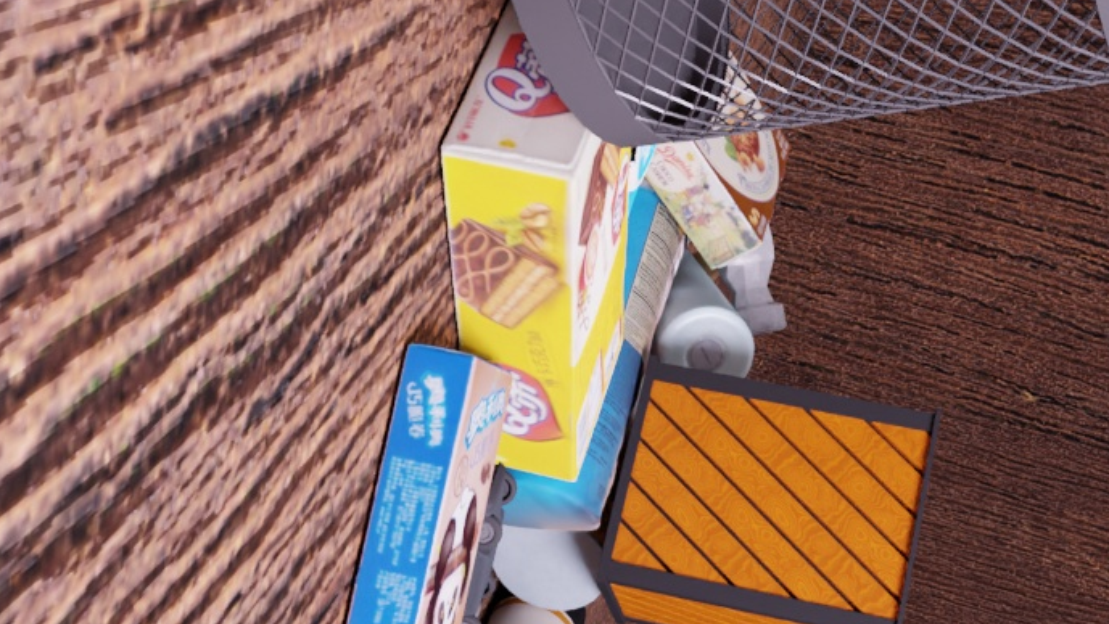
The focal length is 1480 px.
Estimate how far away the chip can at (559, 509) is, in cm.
98.7
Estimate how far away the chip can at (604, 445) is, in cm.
89.4
